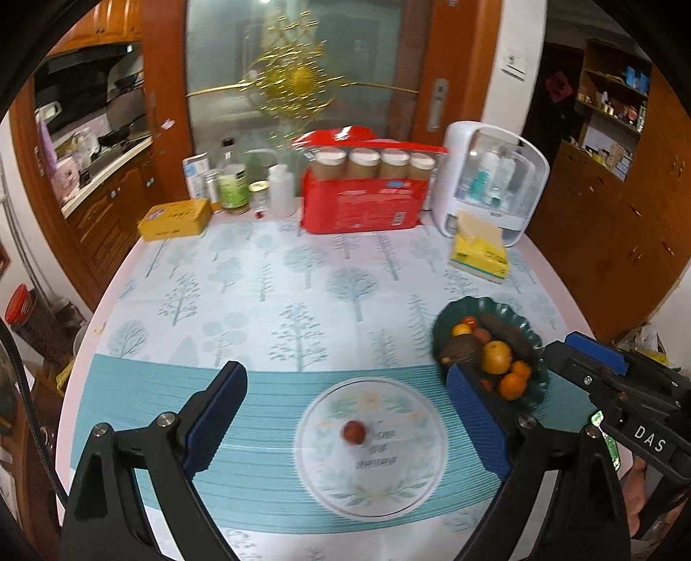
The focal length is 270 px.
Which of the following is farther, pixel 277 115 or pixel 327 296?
pixel 277 115

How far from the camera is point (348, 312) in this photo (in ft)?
1.443

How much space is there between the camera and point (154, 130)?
473 mm

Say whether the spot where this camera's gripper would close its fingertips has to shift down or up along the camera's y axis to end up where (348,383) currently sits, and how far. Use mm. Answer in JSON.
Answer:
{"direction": "down", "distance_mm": 92}

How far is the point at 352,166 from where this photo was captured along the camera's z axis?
1.524ft

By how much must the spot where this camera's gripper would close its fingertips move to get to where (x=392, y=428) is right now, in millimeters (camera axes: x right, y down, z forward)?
(64, 145, 183)

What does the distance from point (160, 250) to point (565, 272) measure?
2.348 meters

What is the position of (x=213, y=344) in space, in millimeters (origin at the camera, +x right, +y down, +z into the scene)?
(-203, 81, 372)

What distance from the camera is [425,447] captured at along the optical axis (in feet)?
0.971

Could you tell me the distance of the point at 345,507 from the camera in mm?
239

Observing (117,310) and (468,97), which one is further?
(468,97)

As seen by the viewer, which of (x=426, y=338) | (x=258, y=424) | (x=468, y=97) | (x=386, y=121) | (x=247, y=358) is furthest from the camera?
(x=386, y=121)

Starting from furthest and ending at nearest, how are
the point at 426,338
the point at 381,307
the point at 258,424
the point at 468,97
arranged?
the point at 468,97 → the point at 381,307 → the point at 426,338 → the point at 258,424

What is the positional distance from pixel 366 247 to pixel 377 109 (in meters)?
0.386

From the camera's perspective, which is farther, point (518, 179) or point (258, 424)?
point (518, 179)

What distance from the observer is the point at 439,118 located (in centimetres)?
56.4

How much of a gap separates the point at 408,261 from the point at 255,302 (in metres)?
0.315

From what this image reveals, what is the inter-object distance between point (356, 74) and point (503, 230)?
1.799ft

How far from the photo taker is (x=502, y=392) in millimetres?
323

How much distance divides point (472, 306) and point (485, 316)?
3.2cm

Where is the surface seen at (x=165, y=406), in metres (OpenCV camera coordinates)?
(-0.256, 0.164, 0.291)

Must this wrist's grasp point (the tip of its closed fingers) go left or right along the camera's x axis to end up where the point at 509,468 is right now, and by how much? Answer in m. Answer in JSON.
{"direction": "right", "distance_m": 0.049}

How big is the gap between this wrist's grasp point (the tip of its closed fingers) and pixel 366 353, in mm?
267

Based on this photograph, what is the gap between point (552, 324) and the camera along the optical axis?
0.451m

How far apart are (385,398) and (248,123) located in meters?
0.686

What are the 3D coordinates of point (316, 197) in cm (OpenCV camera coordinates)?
(-5.3, -18.3, 49.0)

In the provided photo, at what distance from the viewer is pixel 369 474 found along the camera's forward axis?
0.887 feet
